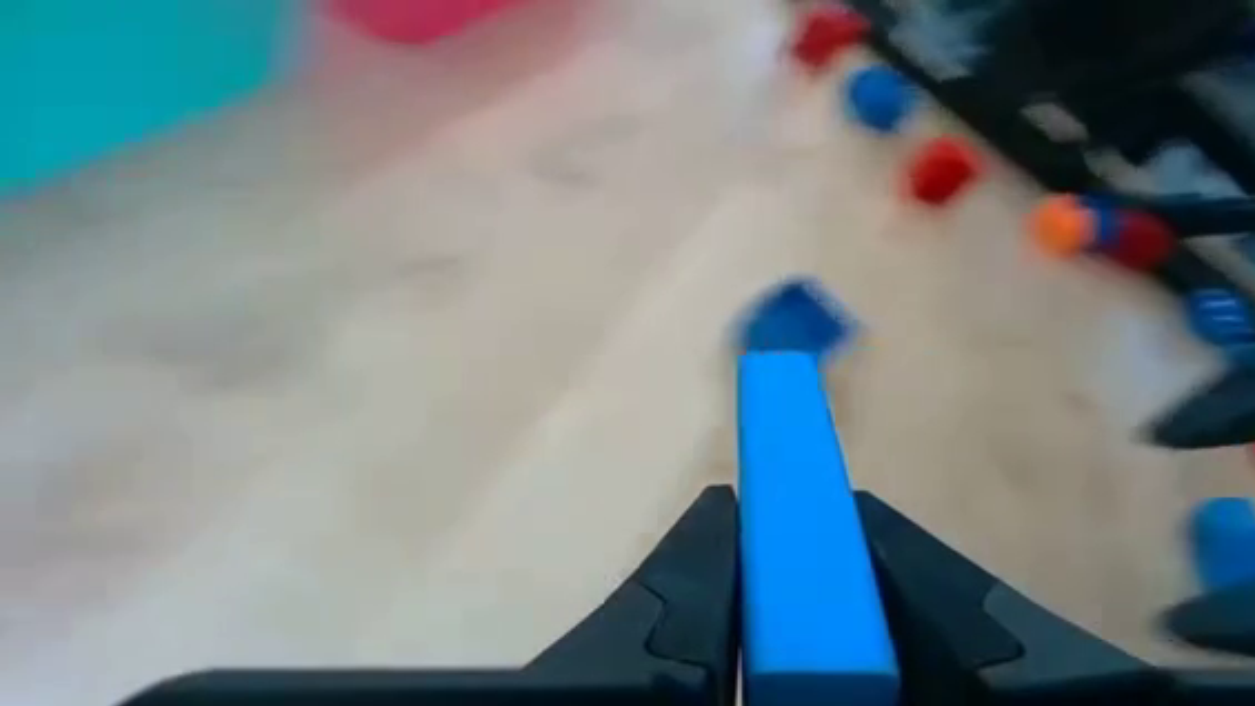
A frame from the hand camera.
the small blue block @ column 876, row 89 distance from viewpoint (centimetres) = 43
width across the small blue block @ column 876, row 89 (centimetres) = 4
